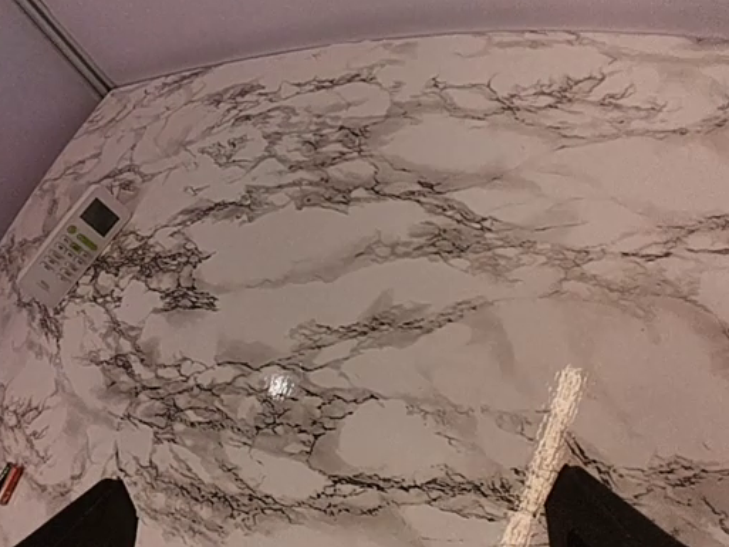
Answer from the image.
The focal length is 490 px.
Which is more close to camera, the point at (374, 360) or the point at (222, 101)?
point at (374, 360)
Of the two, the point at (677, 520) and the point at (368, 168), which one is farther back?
point at (368, 168)
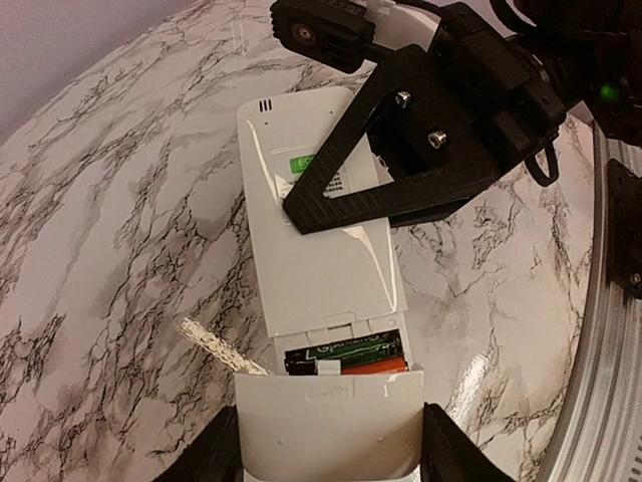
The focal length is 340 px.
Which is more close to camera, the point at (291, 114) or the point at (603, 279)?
point at (291, 114)
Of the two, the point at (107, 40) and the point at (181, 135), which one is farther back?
point at (107, 40)
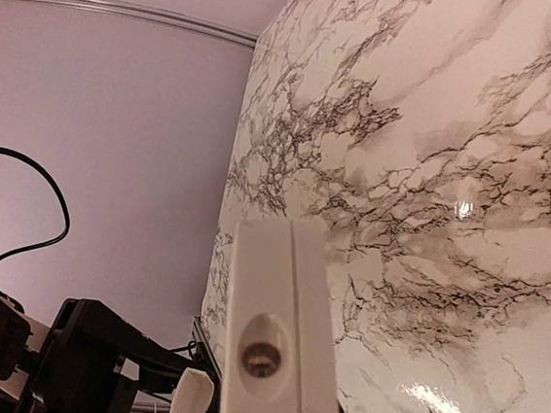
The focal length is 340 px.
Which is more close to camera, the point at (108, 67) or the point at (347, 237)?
point at (347, 237)
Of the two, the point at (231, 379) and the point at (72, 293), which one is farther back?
point at (72, 293)
